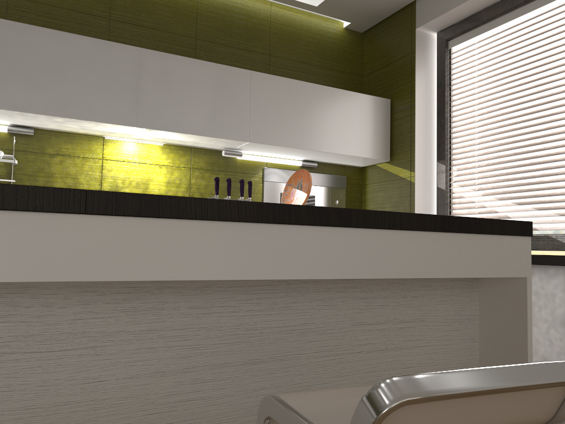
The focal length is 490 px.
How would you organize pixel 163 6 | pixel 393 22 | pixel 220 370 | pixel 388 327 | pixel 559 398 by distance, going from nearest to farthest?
pixel 559 398 → pixel 220 370 → pixel 388 327 → pixel 163 6 → pixel 393 22

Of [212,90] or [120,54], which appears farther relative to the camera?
[212,90]

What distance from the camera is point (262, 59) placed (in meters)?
3.32

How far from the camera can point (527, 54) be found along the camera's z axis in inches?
430

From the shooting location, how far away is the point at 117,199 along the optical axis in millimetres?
1074

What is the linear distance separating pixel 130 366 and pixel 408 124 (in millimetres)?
2516

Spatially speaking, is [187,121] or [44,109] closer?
[44,109]

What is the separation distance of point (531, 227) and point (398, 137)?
1697 millimetres

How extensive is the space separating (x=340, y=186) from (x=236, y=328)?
226cm

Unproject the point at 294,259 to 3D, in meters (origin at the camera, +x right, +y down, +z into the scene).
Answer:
(0.03, 0.12, 1.28)

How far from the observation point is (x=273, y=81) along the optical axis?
2.97m

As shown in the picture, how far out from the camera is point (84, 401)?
1.21 m

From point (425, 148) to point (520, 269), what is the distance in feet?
5.41

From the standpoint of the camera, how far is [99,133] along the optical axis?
2.74 meters

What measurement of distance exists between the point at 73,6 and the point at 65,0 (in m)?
0.05

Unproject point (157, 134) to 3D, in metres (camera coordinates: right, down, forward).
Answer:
(-0.70, -0.43, 2.72)

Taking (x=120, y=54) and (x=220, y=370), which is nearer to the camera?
(x=220, y=370)

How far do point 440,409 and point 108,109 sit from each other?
2.28 meters

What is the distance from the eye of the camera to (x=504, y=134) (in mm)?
10892

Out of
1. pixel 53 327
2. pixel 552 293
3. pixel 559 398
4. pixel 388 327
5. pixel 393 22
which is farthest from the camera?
pixel 393 22

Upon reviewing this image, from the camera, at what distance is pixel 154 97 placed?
103 inches

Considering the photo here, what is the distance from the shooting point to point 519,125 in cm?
1084

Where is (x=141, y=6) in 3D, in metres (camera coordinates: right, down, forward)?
(-0.85, -1.24, 2.95)
